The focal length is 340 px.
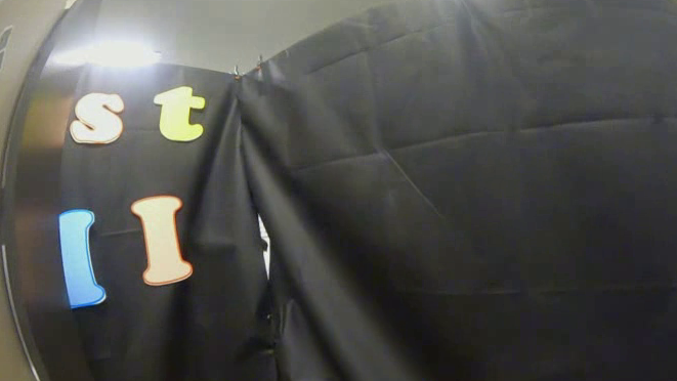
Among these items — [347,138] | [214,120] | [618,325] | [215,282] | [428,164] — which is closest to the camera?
[618,325]

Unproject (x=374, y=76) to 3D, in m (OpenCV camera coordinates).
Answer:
(0.088, -0.336, 0.790)

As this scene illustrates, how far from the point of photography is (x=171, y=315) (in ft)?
2.743

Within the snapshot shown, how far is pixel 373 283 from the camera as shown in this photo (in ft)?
2.442

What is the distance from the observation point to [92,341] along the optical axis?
617mm

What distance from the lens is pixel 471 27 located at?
24.64 inches

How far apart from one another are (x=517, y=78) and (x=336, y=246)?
624mm

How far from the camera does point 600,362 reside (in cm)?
38.7

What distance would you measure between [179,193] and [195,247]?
0.212 metres

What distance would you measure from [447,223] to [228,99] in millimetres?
1034

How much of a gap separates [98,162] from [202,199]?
1.286ft

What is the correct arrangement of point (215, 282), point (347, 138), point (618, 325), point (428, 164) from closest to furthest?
point (618, 325) → point (428, 164) → point (347, 138) → point (215, 282)

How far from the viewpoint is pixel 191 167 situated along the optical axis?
3.455 feet

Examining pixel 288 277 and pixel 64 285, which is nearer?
pixel 64 285

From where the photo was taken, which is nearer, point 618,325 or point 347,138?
point 618,325

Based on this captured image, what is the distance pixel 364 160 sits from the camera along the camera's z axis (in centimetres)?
77.5

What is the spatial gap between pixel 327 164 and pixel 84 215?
693 millimetres

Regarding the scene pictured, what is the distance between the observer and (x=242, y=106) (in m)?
1.208

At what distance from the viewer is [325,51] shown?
93.3 cm

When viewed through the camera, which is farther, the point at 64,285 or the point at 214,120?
the point at 214,120

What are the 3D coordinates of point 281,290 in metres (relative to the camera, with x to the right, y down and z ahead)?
(-0.189, 0.362, 0.998)

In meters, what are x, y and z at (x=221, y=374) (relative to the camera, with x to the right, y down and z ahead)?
(-0.402, 0.672, 0.873)

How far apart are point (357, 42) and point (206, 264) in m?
0.894
